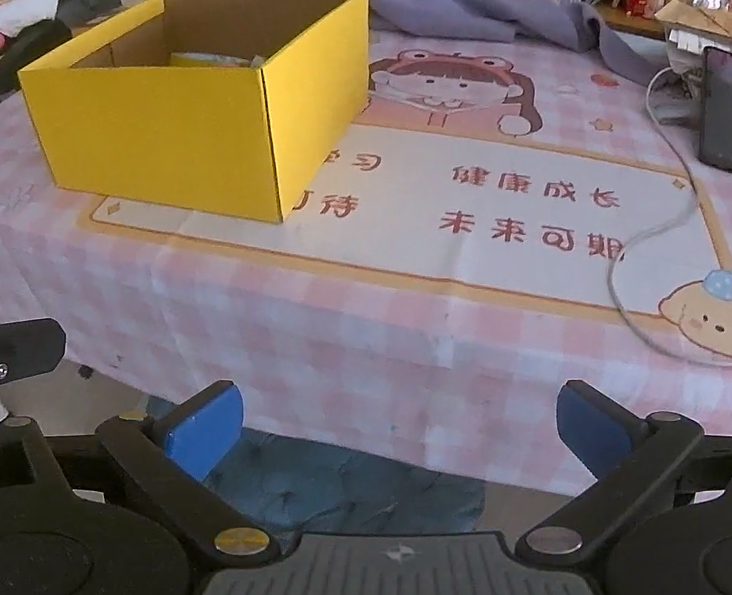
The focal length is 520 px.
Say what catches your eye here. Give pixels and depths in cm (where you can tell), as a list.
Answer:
- white cable [649,232]
- purple cloth [472,8]: 63.2 cm

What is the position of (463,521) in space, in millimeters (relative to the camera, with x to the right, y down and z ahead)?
(166, 395, 865)

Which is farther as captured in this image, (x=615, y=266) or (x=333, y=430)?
(x=333, y=430)

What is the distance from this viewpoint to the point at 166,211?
0.387 meters

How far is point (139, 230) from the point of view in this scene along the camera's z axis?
372 millimetres

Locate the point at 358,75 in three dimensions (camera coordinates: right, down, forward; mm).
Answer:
(-8, -204, 460)

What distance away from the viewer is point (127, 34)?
44.5cm

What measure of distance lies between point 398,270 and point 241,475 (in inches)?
28.86

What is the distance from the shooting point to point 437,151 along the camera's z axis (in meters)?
0.440

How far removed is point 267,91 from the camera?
29.9 cm

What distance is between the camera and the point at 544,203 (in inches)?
15.11

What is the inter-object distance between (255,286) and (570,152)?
30.0 cm

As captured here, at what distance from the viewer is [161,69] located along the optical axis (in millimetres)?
300

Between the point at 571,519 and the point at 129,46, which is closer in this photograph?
the point at 571,519

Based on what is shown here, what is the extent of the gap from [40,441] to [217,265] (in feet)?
0.912

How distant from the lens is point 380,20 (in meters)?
0.666

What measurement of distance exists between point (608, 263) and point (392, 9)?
1.572 feet

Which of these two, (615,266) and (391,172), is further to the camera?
(391,172)
